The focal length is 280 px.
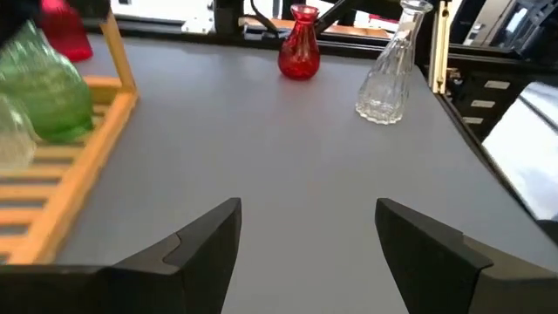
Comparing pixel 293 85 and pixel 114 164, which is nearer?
pixel 114 164

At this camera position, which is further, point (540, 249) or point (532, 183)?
point (532, 183)

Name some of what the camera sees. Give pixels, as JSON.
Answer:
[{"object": "clear vase", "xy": [389, 74]}]

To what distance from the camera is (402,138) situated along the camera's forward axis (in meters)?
0.368

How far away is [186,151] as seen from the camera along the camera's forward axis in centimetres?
31.7

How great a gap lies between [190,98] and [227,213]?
339 millimetres

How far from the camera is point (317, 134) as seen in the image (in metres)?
0.358

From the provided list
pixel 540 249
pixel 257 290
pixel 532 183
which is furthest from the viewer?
pixel 532 183

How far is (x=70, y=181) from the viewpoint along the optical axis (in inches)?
9.92

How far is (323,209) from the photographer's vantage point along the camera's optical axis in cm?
27.5

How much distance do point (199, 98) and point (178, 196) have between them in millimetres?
176

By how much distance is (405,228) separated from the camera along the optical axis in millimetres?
84

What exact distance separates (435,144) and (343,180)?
15.2 centimetres

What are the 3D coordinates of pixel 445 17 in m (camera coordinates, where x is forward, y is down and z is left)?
(0.468, -0.240, -0.276)

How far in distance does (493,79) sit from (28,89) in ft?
2.363

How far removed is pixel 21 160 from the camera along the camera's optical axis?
244 millimetres

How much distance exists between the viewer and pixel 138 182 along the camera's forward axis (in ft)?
0.917

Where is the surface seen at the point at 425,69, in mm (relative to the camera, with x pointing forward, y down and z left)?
(515, -167, -265)
